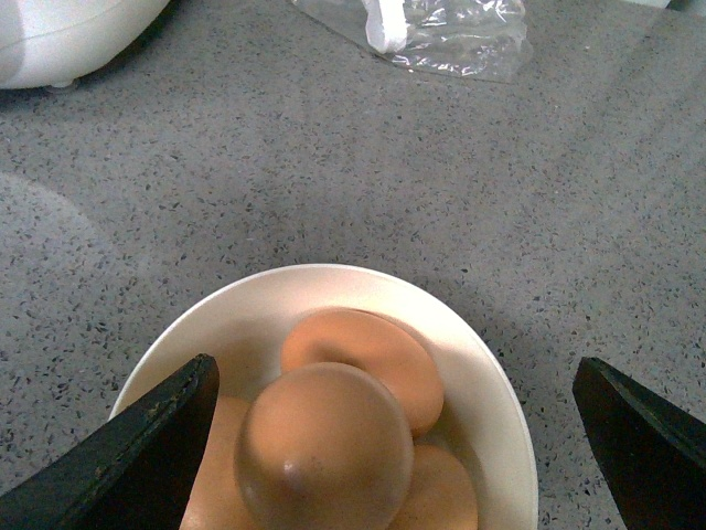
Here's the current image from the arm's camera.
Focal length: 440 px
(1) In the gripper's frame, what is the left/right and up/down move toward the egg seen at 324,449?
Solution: Centering the claw on the egg seen at 324,449 means moving it 0.5 in to the left and 0.1 in down.
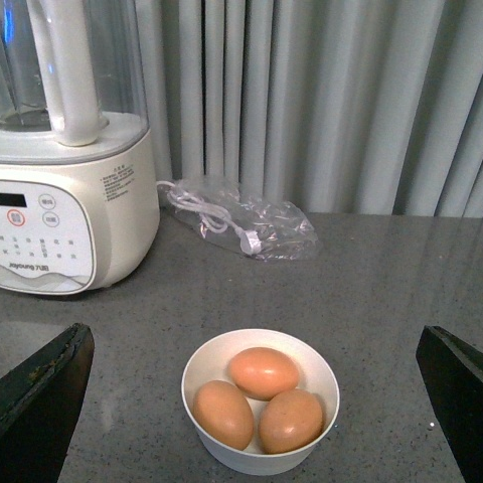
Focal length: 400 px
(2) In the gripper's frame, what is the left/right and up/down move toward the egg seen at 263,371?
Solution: Centering the claw on the egg seen at 263,371 means moving it 1.1 in to the right and 7.0 in down.
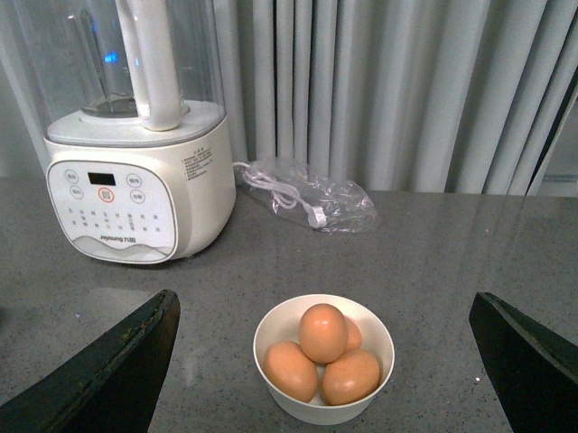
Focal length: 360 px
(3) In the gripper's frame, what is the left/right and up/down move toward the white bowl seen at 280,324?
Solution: Centering the claw on the white bowl seen at 280,324 means moving it 0.7 in to the left and 7.3 in down.
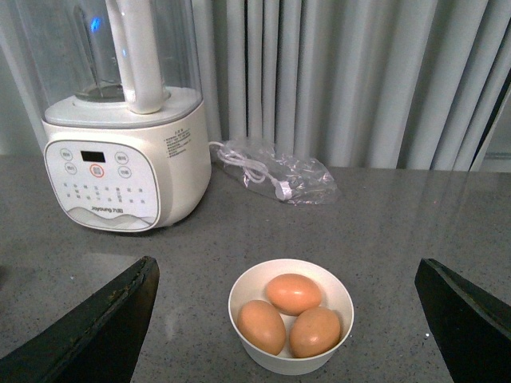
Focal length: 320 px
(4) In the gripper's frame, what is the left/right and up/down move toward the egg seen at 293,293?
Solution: Centering the claw on the egg seen at 293,293 means moving it 1.1 in to the right and 6.9 in down.
